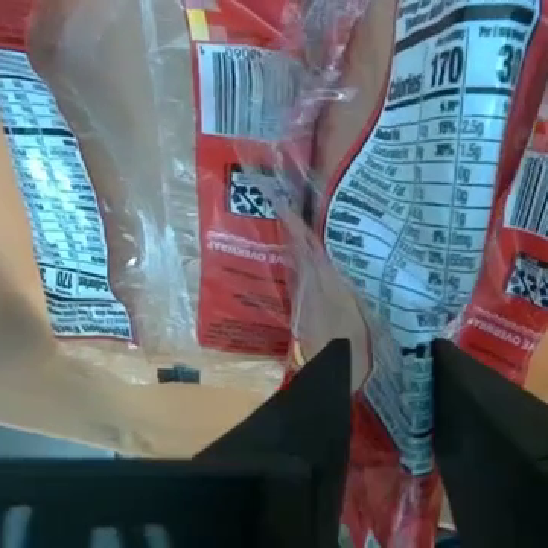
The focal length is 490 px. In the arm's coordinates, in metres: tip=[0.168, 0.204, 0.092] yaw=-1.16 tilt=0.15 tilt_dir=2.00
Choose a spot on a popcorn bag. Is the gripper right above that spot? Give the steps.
Popcorn bag: pixel (422, 289)
Spot straight below the gripper: (392, 362)
Gap right in the image ≈ 0.006 m
Gap up in the image ≈ 0.020 m
Image right, in the arm's axes = (cos(yaw), sin(yaw)) = (cos(-1.16), sin(-1.16)) = (0.399, -0.917)
Image up, in the arm's axes = (-sin(yaw), cos(yaw)) = (0.917, 0.399)
Move = gap right · image right + gap up · image up = 0.006 · (0.399, -0.917) + 0.020 · (0.917, 0.399) = (0.021, 0.002) m
Target = tip + move = (0.168, 0.204) + (0.021, 0.002) = (0.189, 0.206) m
Distance to move = √(0.021² + 0.002²) = 0.021 m
Lined up (within 0.02 m)? 0.021 ≥ 0.02, so no
